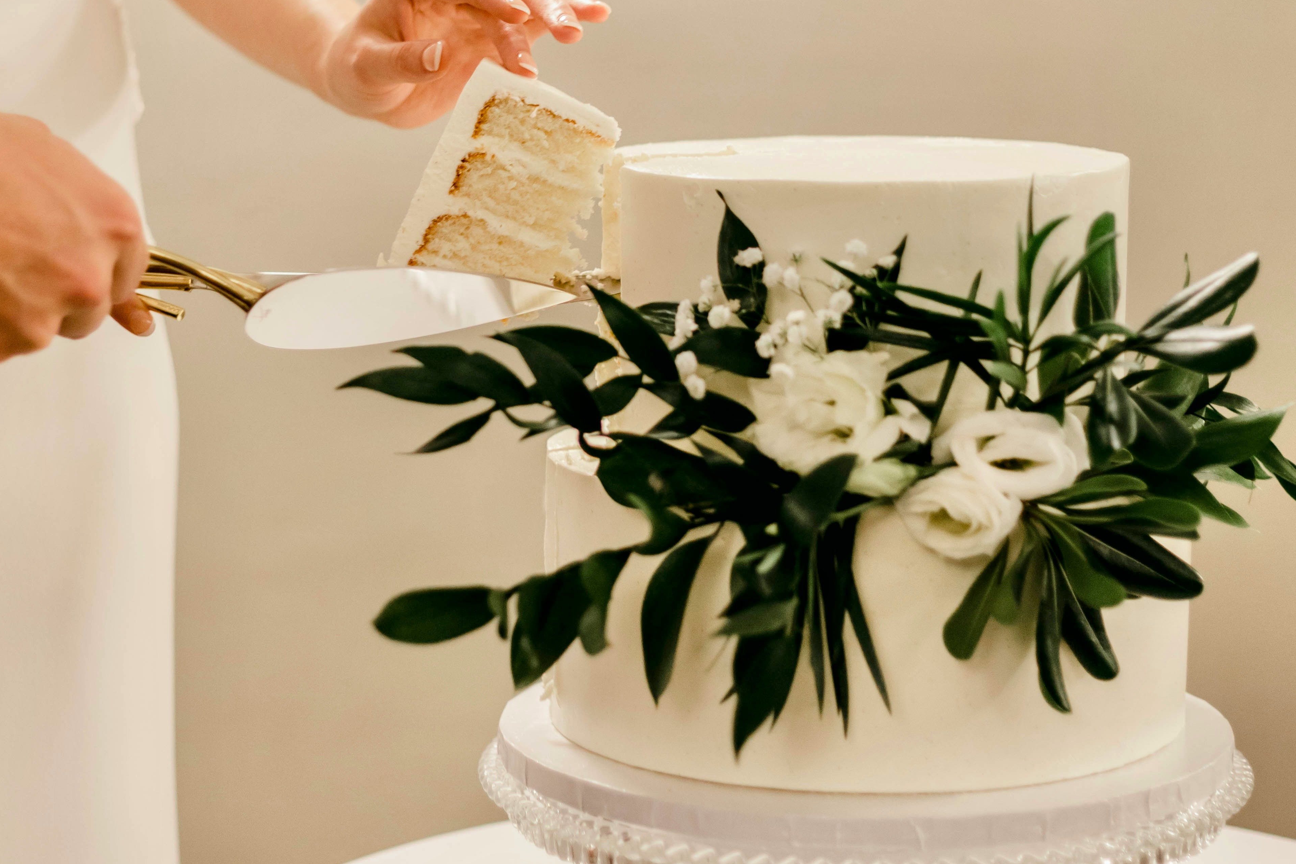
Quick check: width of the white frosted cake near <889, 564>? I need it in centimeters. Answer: Maybe 23.8 cm.
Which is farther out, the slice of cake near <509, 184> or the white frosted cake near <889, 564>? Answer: Probably the slice of cake.
